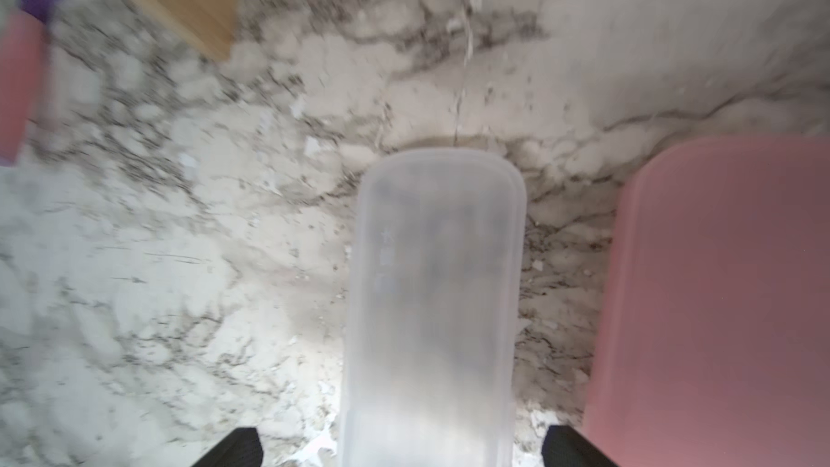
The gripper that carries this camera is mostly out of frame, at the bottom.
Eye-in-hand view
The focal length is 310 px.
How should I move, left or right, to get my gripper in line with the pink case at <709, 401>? Right, no doubt.
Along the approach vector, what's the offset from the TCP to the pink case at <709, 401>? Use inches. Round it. Approximately 1 in.
